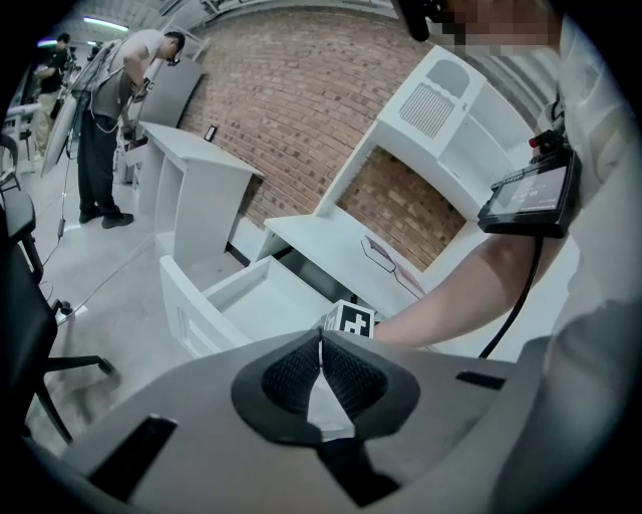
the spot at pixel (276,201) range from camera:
1038 millimetres.
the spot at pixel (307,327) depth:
430 millimetres.
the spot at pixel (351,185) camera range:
873 millimetres.
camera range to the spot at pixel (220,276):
996 millimetres.
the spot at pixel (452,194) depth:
588 millimetres.
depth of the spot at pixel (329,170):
883 millimetres.
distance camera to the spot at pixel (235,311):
338 millimetres.
